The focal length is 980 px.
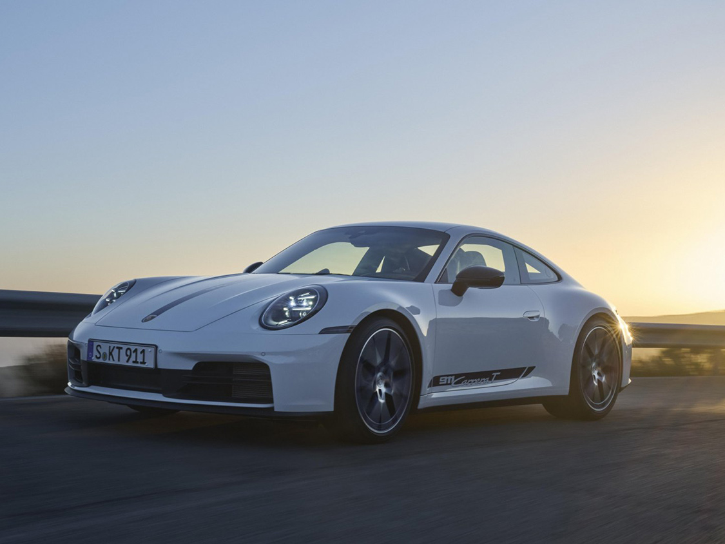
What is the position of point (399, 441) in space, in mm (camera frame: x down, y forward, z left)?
(972, 5620, -210)

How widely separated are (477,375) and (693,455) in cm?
136

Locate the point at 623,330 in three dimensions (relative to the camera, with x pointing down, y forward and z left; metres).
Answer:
(0.46, 7.68, -2.03)

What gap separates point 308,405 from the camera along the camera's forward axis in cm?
502

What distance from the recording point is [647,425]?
6.89 m

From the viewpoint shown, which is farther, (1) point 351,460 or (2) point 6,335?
(2) point 6,335

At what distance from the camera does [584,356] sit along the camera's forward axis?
23.5ft

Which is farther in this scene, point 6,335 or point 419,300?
point 6,335

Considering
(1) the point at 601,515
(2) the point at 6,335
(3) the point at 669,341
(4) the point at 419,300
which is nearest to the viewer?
(1) the point at 601,515

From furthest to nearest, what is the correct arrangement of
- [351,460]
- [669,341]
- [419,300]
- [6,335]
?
1. [669,341]
2. [6,335]
3. [419,300]
4. [351,460]

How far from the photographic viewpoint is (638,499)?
4203 millimetres

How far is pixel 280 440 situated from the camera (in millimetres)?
5390

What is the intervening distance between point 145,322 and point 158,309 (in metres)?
0.16

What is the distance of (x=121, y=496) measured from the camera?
148 inches

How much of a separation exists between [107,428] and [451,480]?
2.18 meters

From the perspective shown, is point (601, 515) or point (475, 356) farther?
point (475, 356)

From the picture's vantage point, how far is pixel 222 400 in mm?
5033

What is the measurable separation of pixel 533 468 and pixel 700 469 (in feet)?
2.89

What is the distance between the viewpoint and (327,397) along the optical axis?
5.09 meters

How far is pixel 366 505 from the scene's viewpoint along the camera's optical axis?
3.85 m

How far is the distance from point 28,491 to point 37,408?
281 cm

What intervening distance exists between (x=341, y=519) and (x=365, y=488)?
1.94 feet

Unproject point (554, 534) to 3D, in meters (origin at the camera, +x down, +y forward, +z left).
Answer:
(0.94, 3.53, -0.69)
